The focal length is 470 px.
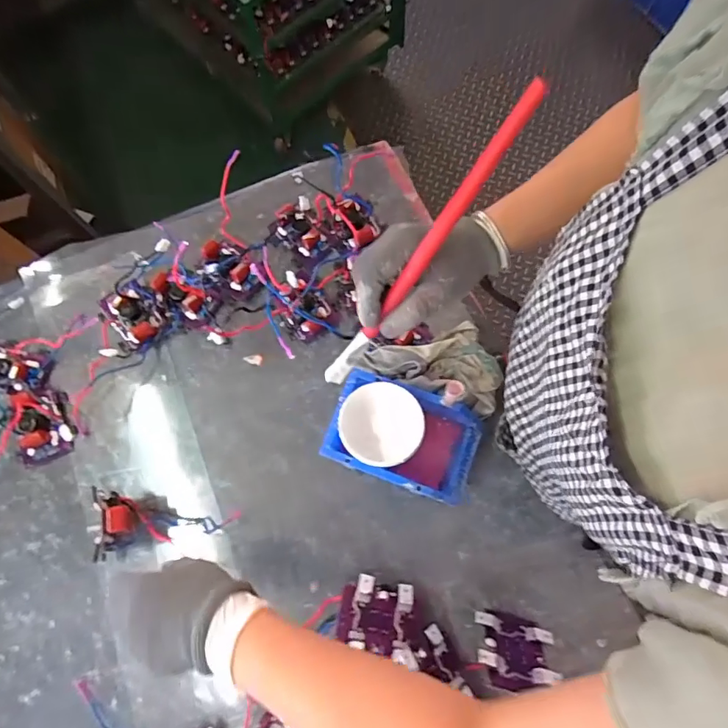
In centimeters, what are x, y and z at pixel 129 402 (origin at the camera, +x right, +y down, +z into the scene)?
(-33.1, 5.4, 66.8)

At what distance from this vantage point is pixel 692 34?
0.251 meters

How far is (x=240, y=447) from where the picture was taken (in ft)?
2.095

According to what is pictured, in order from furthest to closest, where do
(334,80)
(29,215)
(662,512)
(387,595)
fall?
(334,80) > (29,215) > (387,595) > (662,512)

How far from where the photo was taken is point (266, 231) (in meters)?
0.740

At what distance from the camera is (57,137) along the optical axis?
1672 millimetres

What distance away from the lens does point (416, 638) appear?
53.2cm

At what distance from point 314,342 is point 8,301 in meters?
0.466

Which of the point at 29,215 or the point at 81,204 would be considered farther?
the point at 81,204

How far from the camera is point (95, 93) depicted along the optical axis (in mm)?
1552

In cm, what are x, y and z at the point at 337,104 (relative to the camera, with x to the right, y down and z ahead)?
(-9.5, -92.3, 168.5)

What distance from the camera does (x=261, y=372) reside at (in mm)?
671

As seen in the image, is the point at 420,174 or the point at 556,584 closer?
the point at 556,584

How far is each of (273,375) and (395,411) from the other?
21.0 centimetres

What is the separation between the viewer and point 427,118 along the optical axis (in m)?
1.695

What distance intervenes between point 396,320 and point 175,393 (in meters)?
0.411

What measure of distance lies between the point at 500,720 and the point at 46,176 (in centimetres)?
187.3

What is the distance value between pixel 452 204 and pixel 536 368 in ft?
0.468

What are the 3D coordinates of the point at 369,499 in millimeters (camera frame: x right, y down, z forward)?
(7, 179, 624)

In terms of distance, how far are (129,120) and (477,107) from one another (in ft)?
3.954

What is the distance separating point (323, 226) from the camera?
2.404ft

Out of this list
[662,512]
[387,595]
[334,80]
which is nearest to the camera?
[662,512]

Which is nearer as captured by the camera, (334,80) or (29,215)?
(29,215)
